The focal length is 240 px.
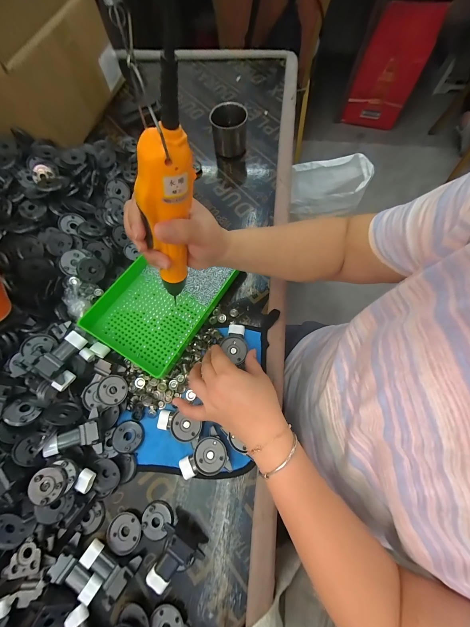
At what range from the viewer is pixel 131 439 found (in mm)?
339

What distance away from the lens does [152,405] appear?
0.356 meters

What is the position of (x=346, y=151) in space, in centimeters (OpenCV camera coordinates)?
(85.7, -124.4, 184.0)

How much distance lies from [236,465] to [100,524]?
19.7 cm

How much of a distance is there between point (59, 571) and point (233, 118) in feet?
2.581

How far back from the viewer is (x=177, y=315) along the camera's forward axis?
1.260 ft

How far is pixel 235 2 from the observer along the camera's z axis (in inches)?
34.23

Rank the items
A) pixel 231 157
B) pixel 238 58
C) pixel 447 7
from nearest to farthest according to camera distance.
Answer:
pixel 231 157 < pixel 238 58 < pixel 447 7

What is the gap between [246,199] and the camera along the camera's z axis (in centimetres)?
48.8

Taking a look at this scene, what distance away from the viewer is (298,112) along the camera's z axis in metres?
1.363

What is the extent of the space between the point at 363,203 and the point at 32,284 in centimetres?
215.9

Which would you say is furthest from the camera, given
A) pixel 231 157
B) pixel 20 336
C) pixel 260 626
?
pixel 231 157

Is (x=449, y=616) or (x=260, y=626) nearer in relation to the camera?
(x=449, y=616)

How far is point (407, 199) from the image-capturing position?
1.787 m

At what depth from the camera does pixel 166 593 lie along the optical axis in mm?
292

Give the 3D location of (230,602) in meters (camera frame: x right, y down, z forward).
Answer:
(-0.006, 0.350, 0.290)

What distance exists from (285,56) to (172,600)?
1122 millimetres

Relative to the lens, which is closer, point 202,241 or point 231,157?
point 202,241

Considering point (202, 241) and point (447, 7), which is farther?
point (447, 7)

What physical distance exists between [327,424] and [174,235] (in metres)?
0.303

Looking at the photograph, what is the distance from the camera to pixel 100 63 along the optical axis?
546mm

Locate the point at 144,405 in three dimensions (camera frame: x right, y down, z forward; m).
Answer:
(-0.134, 0.137, 0.356)

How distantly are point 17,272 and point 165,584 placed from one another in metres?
0.472
